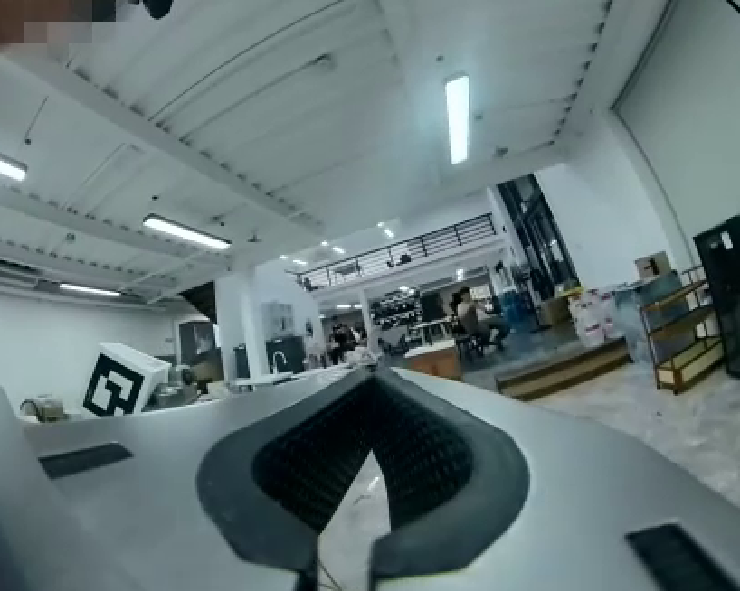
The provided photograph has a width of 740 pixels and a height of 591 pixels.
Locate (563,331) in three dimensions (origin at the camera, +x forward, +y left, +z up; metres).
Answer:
(4.040, -3.168, -0.711)

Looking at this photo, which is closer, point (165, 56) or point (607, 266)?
point (165, 56)

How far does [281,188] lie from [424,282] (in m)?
4.571

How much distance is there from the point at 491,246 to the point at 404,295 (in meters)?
2.388

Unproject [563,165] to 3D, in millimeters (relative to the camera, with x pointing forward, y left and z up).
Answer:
(3302, -2964, 1849)

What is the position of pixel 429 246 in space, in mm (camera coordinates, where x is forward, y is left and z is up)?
(6370, -1432, 1142)

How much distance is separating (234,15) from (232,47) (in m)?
0.232

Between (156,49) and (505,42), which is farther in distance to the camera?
(505,42)

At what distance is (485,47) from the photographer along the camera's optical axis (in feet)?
4.956

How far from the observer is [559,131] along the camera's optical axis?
2.880 m

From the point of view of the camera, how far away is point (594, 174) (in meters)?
2.707

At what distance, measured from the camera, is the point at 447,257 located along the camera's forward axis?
6.239 m

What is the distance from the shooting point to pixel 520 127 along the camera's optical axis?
2.690 m

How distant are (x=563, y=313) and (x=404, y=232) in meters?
3.965

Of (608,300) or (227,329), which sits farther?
(227,329)

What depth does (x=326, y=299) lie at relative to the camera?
6.127 meters

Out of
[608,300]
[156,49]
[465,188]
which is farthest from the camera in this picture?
[465,188]

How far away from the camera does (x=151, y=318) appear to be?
196.85 inches

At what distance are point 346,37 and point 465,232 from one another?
18.170 ft

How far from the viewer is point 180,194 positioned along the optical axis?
2.578 metres

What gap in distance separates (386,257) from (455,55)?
4.921 meters

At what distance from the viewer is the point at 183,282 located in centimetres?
462.0

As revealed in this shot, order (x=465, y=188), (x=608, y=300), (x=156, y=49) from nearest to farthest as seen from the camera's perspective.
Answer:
1. (x=156, y=49)
2. (x=608, y=300)
3. (x=465, y=188)
